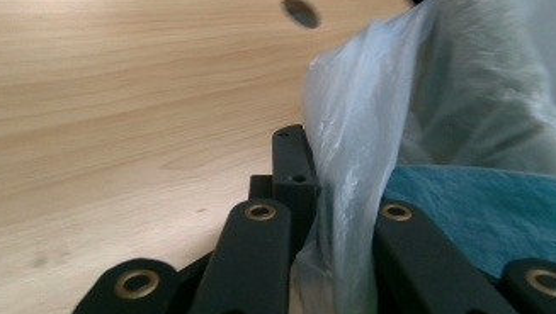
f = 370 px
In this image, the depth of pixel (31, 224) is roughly 0.193 m.
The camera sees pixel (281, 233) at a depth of 0.070 m.
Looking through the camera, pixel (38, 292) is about 0.180 m away.
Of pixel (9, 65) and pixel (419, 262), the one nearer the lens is pixel (419, 262).
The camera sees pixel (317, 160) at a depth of 0.095 m.
